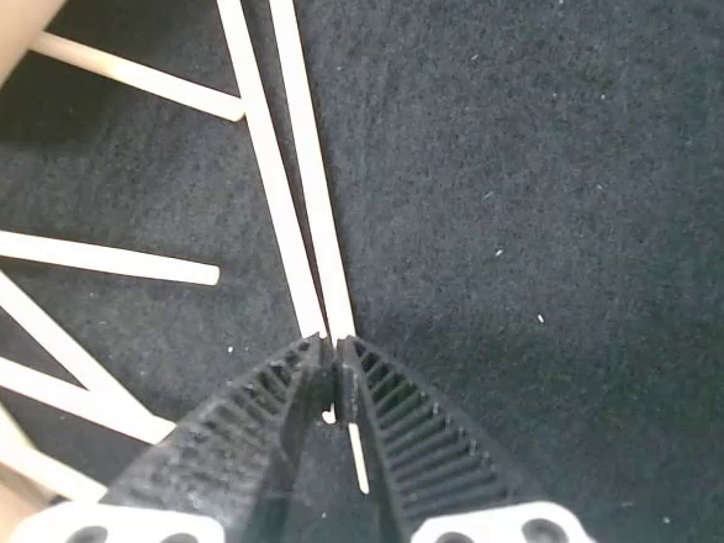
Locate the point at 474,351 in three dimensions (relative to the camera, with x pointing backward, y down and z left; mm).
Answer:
(-144, 21, -29)

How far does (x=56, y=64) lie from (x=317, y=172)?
0.260 feet

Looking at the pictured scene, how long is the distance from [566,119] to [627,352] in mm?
61

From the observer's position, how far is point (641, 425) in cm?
13.9

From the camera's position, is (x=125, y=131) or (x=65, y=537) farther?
(x=125, y=131)

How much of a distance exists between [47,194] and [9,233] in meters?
0.015

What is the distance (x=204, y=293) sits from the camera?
0.150 m

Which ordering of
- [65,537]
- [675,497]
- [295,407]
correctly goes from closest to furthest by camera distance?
[65,537] < [295,407] < [675,497]

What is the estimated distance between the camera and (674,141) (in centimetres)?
14.1

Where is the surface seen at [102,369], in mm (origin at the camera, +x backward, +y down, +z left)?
(-152, 26, 70)

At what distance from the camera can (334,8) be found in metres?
0.148

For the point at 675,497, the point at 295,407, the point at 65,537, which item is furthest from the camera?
the point at 675,497

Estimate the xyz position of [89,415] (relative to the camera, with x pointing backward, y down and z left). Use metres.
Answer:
(-0.152, 0.039, 0.073)

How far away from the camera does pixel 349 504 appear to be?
151mm

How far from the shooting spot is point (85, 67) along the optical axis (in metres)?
0.154

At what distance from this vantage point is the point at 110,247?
0.152 metres

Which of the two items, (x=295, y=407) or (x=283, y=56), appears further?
(x=283, y=56)

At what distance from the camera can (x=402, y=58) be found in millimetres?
147

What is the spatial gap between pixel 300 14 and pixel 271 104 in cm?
2.5

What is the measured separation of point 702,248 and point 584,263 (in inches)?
1.13

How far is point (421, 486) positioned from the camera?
8.7cm

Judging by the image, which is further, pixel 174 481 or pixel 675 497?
pixel 675 497

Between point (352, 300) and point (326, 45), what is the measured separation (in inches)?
2.68
